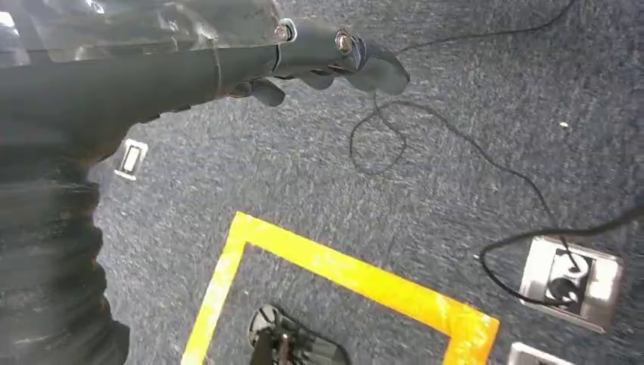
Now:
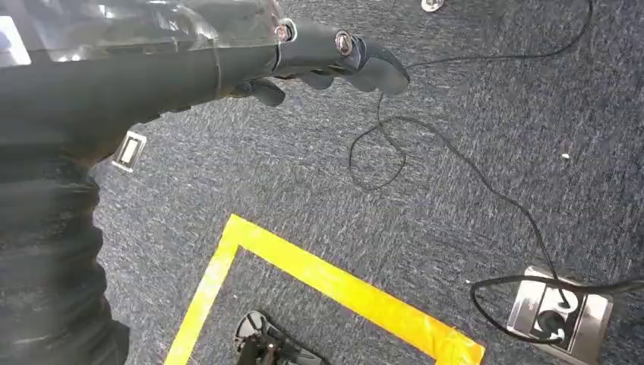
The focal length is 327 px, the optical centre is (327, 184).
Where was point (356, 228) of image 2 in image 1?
[361, 214]
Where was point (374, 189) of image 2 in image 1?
[377, 174]
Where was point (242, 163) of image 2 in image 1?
[244, 160]
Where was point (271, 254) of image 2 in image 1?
[279, 247]
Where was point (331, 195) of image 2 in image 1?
[334, 184]
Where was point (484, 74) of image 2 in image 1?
[477, 52]
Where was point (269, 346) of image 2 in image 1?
[284, 337]
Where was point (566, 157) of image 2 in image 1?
[564, 125]
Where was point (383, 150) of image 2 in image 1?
[382, 135]
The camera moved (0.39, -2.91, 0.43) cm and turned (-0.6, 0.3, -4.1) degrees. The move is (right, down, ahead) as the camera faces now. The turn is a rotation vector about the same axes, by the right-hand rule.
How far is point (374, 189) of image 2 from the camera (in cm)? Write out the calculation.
Match in image 1: (377, 174)
Lens distortion: small
Corrected for the turn = (377, 174) rotated by (0.6, -0.3, 4.1) degrees = (376, 174)
Disparity in y = 174 − 189 = -15 px
Pixels from centre = 174 − 184 = -10 px
Depth = (focal length × move down − pixels from centre × move ahead) / disparity = (327 × (-2.91) − (-10) × 0.43) / (-15) = (-951.57 − (-4.3)) / (-15) = -947.27 / (-15) = 63.2 cm
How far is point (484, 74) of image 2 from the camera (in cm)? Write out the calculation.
Match in image 1: (477, 52)
Lens distortion: small
Corrected for the turn = (477, 52) rotated by (0.6, -0.3, 4.1) degrees = (485, 59)
Disparity in y = 59 − 74 = -15 px
Pixels from centre = 59 − 184 = -125 px
Depth = (focal length × move down − pixels from centre × move ahead) / disparity = (327 × (-2.91) − (-125) × 0.43) / (-15) = (-951.57 − (-53.75)) / (-15) = -897.82 / (-15) = 59.9 cm
